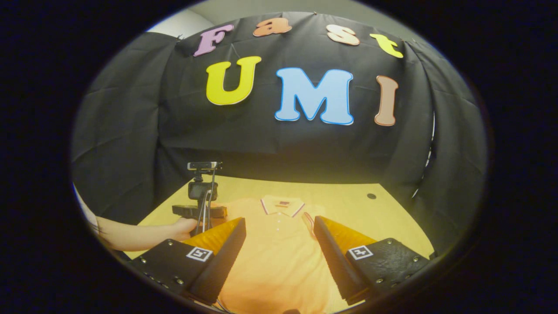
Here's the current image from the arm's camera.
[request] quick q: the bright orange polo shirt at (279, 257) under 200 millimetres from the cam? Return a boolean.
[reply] false
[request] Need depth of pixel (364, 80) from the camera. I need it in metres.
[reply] 0.464 metres, roughly.
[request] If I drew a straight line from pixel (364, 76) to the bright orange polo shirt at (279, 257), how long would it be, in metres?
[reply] Best guess: 0.876 metres.
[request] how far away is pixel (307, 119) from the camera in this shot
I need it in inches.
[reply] 23.2 inches.
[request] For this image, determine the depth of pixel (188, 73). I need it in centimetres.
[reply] Roughly 53.7 centimetres.
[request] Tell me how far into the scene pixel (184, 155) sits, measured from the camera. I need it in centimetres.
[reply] It's 68.7 centimetres away.
